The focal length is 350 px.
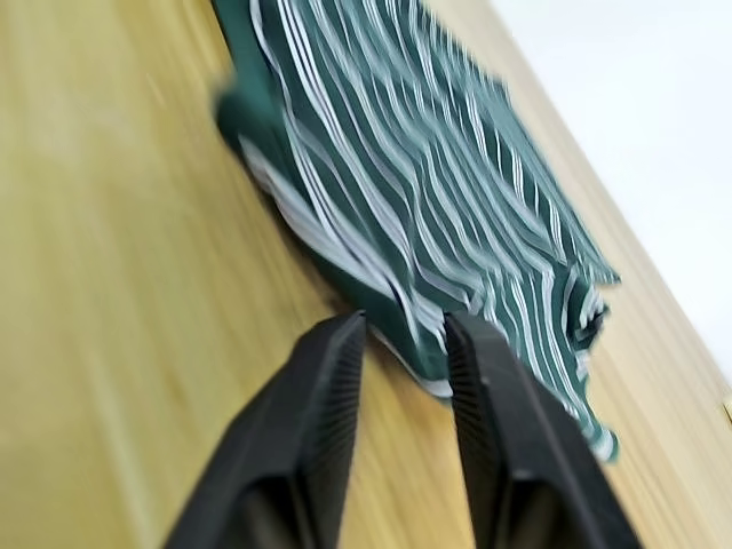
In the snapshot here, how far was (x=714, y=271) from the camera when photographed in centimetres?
51.4

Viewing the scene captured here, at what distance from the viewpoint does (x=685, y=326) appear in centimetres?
52.7

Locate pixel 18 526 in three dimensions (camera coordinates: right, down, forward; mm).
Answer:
(-79, 52, 75)

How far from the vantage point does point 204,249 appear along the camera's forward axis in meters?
0.120

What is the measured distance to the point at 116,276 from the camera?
102mm

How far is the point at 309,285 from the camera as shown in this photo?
137 millimetres

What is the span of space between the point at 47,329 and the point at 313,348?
7.4 cm

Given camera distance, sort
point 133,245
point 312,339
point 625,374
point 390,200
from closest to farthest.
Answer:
point 312,339 → point 133,245 → point 390,200 → point 625,374

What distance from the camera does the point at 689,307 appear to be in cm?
54.7

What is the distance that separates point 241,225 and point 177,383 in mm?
60

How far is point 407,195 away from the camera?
0.179 metres

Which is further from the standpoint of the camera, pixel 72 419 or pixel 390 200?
pixel 390 200

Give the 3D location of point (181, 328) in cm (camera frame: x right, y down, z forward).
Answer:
(-5.8, 1.0, 10.6)

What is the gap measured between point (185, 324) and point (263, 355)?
2.6 centimetres

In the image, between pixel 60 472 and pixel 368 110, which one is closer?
pixel 60 472

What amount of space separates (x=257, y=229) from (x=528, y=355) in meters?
0.161

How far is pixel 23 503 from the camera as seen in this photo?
7.7 centimetres

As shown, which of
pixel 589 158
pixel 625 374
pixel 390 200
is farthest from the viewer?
pixel 589 158

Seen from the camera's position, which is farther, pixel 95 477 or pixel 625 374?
pixel 625 374

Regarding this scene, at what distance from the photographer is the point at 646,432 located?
0.951 feet

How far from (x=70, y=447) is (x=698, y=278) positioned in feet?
2.401

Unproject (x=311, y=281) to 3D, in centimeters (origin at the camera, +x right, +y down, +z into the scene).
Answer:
(-2.3, -0.5, 13.8)
